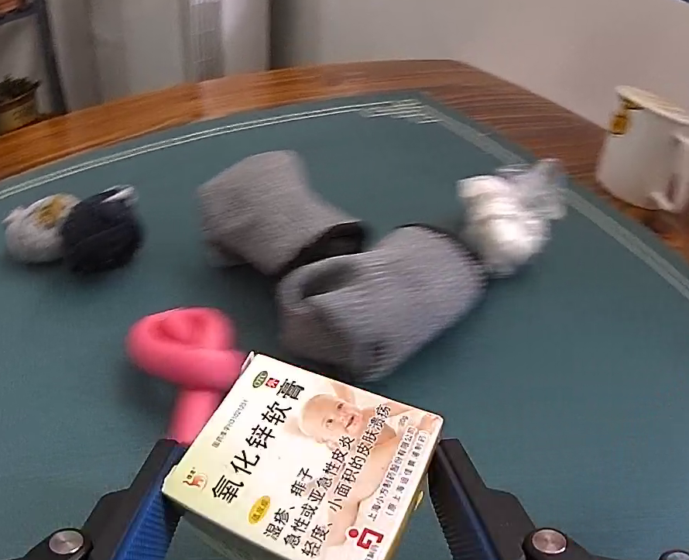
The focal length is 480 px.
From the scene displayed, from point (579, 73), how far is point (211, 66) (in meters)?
0.930

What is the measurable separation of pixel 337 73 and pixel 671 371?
0.586 meters

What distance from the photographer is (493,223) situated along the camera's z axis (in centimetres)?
28.2

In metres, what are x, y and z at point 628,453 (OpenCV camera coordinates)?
(0.140, 0.080, 0.191)

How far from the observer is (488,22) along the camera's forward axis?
71.0 centimetres

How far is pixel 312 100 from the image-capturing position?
545 mm

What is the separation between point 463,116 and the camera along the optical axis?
0.520m

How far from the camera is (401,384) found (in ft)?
0.723

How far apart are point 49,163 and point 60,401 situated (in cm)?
33.0

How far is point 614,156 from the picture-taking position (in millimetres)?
399

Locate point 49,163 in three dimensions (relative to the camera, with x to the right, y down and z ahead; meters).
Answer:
(-0.301, -0.128, 0.416)

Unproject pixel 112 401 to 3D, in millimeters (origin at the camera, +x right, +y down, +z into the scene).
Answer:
(-109, 56, 201)

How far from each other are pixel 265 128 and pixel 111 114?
0.226 meters

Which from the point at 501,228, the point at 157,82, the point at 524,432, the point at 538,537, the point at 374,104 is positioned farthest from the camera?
the point at 157,82

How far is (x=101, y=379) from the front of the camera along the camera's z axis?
0.210 meters

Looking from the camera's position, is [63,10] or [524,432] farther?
[63,10]

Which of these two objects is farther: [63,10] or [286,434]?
[63,10]

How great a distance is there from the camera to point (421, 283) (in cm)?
21.2

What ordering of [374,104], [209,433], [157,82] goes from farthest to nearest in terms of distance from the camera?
[157,82], [374,104], [209,433]

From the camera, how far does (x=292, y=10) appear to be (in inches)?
50.72

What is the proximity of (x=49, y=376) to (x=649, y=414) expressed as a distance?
31.7cm

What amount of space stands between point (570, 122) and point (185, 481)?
2.133 feet

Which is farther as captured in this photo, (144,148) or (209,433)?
(144,148)
